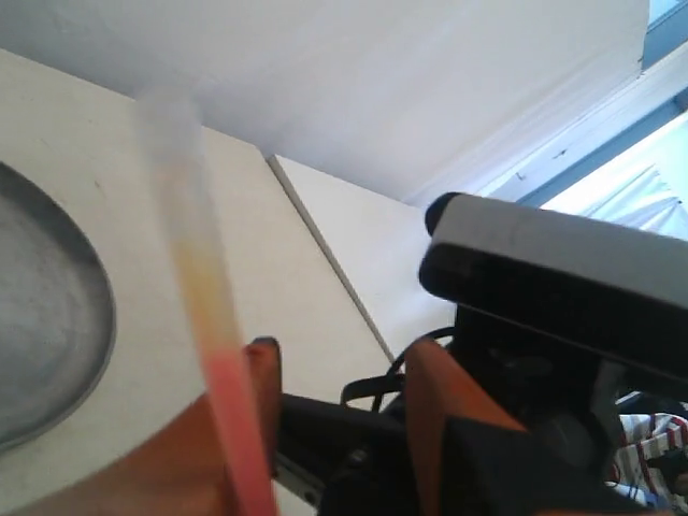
> What's the z-distance of the point at [276, 133] from the camera? Answer in a sentence.
Seen from the camera, the point at [276, 133] lies at a depth of 109.7 centimeters.
> What is the distance between the camera and the plate seen at [42, 321]? Answer in a sentence.
From the viewpoint of this photo, the plate seen at [42, 321] is 39.4 centimeters away.
> what depth is the point at [419, 28] at
Answer in a sentence.
The estimated depth of the point at [419, 28] from the camera is 105.6 centimeters.
> What is the depth value of the point at [220, 167]? Answer in a sentence.
From where the picture was taken, the point at [220, 167] is about 82.6 centimeters away.
> How far into the scene is the point at [372, 171], counting from the camera? Answer in a sentence.
The point at [372, 171] sits 141.8 centimeters from the camera.
